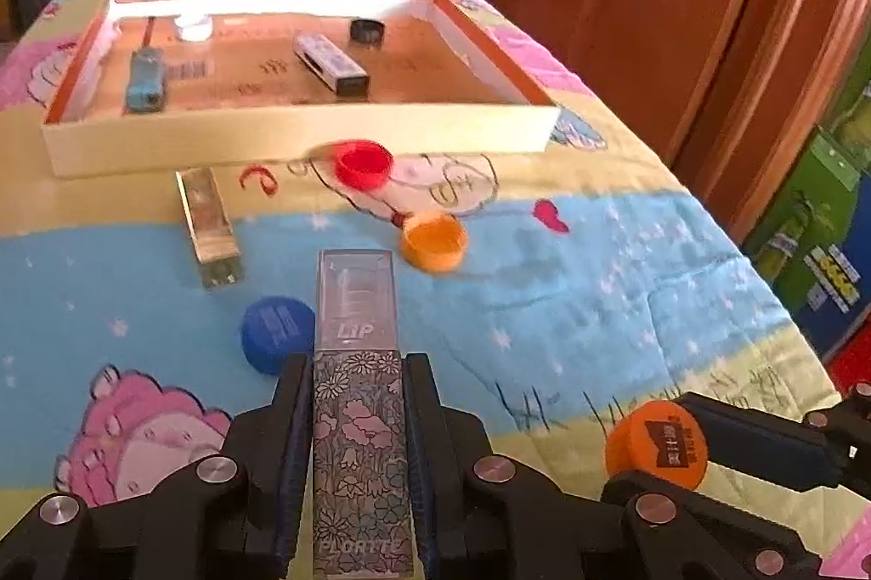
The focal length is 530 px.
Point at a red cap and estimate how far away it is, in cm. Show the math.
Pixel: (362, 166)
Endpoints: (334, 161), (391, 169)
Apparent size = √((391 − 334)² + (169 − 161)²) = 58 px
Physical size ≈ 3.1 cm
Depth = focal length × physical size / apparent size = 530 × 3.1 / 58 = 28.3 cm
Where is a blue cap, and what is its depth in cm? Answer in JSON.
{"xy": [277, 327], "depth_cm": 19.0}
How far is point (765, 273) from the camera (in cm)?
59.8
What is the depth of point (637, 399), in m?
0.196
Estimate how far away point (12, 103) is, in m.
0.301
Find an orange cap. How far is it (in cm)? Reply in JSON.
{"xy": [433, 243], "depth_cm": 24.1}
